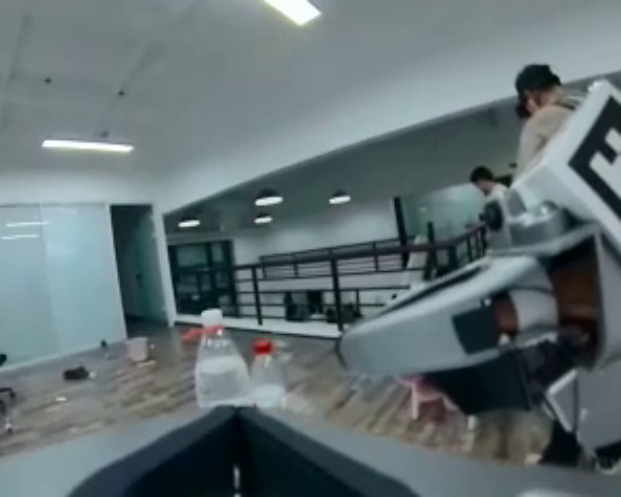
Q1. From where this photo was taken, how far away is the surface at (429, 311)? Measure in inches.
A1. Its depth is about 5.5 in.

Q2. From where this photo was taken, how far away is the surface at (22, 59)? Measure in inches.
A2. Its depth is about 91.5 in.

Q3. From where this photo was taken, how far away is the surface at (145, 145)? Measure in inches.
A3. Its depth is about 205.6 in.

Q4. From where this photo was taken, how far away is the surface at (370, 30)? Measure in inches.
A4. Its depth is about 123.1 in.

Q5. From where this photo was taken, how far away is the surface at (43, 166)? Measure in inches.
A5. Its depth is about 145.5 in.

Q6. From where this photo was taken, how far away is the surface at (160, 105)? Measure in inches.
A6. Its depth is about 174.4 in.

